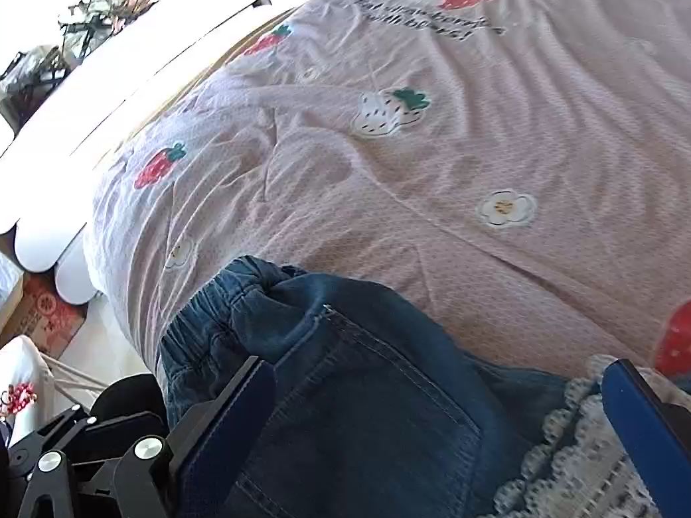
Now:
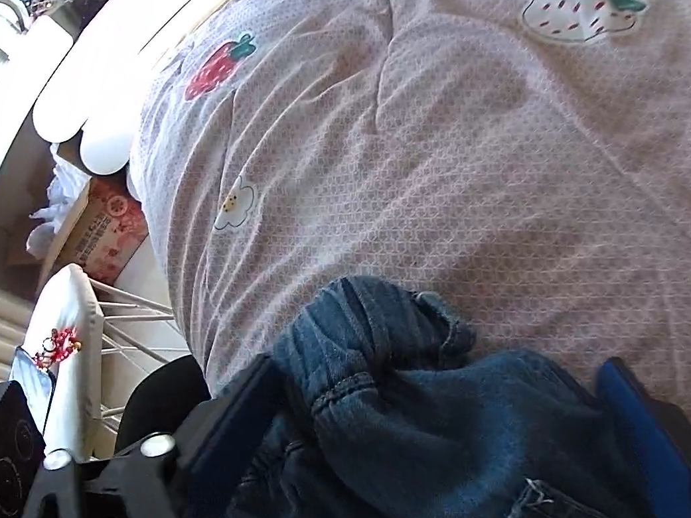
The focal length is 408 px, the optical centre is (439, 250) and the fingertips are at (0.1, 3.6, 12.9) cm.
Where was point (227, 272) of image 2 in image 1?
[173, 295]
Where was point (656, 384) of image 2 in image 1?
[418, 300]
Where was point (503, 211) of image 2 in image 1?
[332, 230]
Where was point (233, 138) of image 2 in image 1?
[174, 212]
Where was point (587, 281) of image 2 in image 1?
[377, 257]
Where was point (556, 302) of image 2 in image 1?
[361, 271]
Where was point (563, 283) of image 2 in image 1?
[365, 261]
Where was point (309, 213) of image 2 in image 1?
[227, 250]
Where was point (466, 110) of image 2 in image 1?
[316, 183]
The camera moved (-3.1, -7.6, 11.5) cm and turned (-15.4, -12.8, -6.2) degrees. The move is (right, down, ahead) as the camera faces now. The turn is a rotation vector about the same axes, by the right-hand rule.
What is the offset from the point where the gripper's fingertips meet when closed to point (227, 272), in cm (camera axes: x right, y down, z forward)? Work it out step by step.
In image 1: (173, 295)
Lens distortion: noticeable, but triangulation still works here
Without the rotation = (173, 295) rotated by (15.4, 12.8, 6.2) degrees = (288, 164)
Parallax in y = 164 − 272 = -108 px
Pixels from centre = 164 − 250 = -86 px
Depth = (focal length × move down − pixels from centre × move ahead) ÷ parallax = (408 × (-7.6) − (-86) × 11.5) ÷ (-108) = (-3100.8 − (-989)) ÷ (-108) = -2111.8 ÷ (-108) = 19.6 cm
Right of the camera ≈ -11.3 cm
Down from the camera ≈ 1.2 cm
From the fingertips = (right, down, depth) − fingertips = (-11.3, 1.2, 19.6) − (0.1, 3.6, 12.9) = (-11.4, -2.4, 6.7) cm
If I closed now, would that point be between the fingertips? no
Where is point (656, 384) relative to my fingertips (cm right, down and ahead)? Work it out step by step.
In image 1: (418, 300)
Lens distortion: too large to triangulate
Estimated depth ≈ 11.5 cm
Right of the camera ≈ 7.1 cm
Down from the camera ≈ 4.4 cm
From the fingertips = (right, down, depth) − fingertips = (7.1, 4.4, 11.5) − (0.1, 3.6, 12.9) = (7.0, 0.8, -1.4) cm
If I closed now, would that point be between the fingertips? no
